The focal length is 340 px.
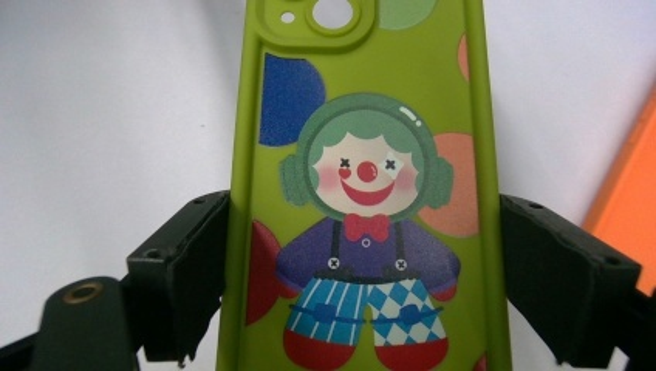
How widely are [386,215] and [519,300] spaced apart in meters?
0.035

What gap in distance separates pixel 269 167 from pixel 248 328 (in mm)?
39

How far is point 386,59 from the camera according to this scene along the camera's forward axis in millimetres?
92

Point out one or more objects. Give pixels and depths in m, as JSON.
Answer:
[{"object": "green phone case", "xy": [364, 178], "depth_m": 0.084}]

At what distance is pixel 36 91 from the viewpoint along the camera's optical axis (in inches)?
7.37

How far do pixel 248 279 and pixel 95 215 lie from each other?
0.130 metres

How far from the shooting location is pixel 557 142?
168 mm

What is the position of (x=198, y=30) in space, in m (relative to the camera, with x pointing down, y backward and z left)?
(-0.090, -0.194, 0.075)

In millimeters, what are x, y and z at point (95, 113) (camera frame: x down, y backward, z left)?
(-39, -182, 127)

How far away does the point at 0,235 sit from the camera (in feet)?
0.544

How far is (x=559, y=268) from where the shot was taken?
63 mm

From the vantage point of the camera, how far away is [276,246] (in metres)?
0.081

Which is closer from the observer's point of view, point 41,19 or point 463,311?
point 463,311

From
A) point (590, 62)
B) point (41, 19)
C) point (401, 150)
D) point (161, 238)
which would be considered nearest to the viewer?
point (161, 238)

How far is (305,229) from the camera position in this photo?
3.24 inches

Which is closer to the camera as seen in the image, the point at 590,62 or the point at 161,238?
the point at 161,238

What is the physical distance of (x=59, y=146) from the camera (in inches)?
6.99
